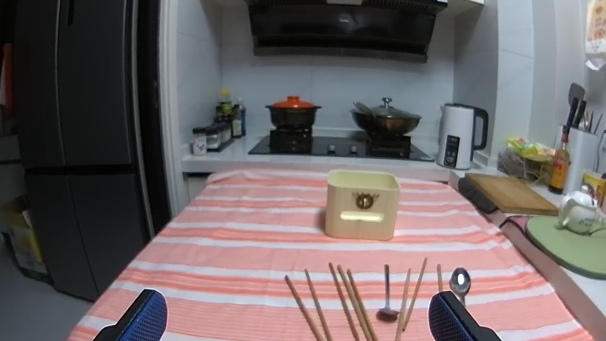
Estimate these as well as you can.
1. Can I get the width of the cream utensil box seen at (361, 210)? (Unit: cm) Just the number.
16.1
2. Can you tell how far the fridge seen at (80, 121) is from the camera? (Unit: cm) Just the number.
108.8
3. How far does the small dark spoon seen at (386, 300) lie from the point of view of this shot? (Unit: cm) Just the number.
50.3
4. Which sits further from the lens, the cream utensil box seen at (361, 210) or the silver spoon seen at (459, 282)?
cream utensil box
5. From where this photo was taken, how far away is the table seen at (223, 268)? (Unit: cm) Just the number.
59.0
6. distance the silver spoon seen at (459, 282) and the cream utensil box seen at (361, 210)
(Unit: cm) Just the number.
26.6
